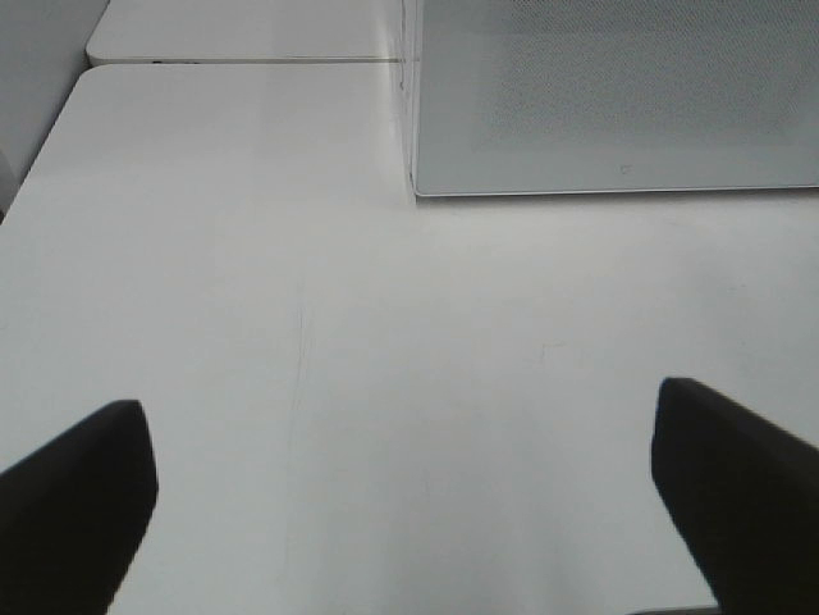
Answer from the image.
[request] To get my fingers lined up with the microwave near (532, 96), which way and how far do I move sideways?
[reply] 100 mm right
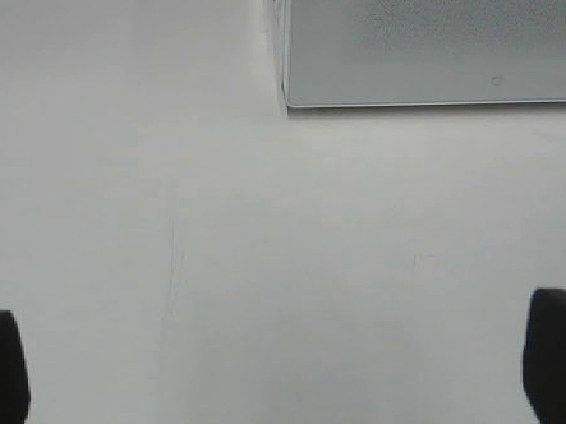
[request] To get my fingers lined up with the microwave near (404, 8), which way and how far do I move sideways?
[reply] 100 mm right
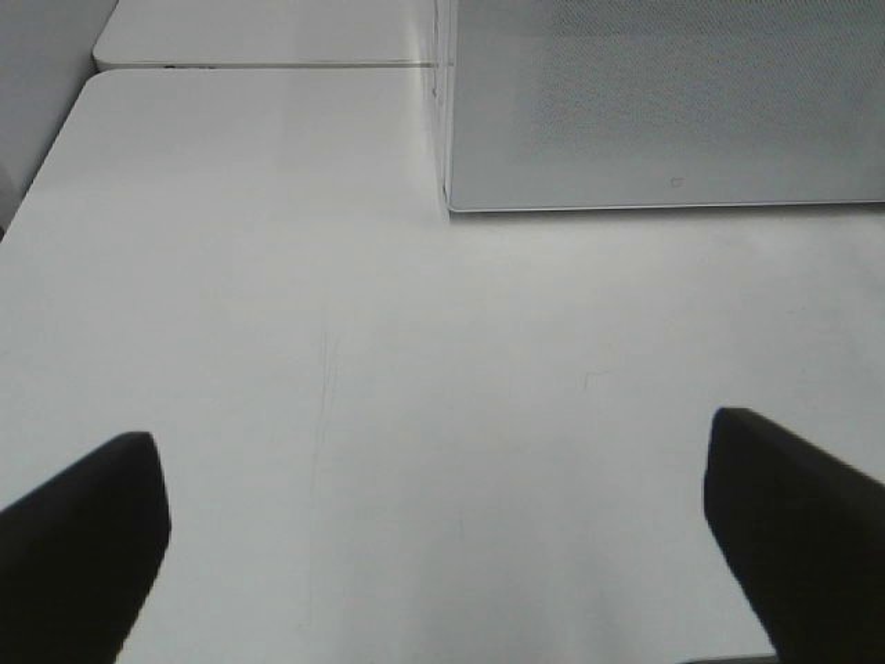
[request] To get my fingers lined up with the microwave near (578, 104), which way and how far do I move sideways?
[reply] 102 mm right
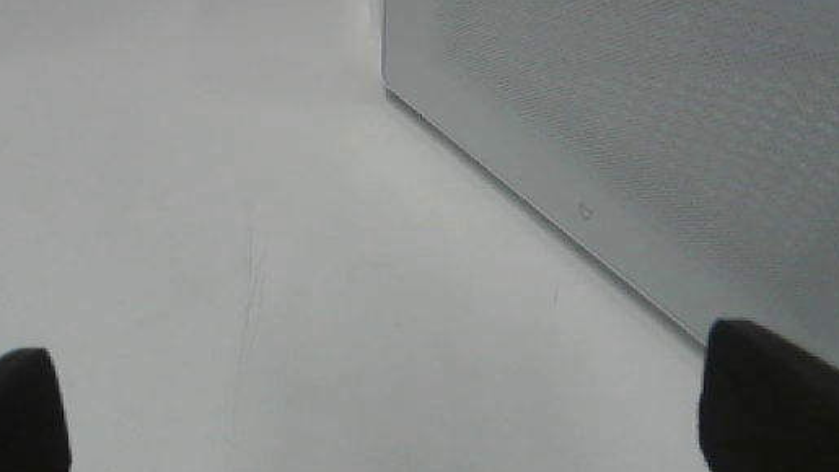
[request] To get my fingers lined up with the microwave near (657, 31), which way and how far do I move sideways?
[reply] 122 mm right
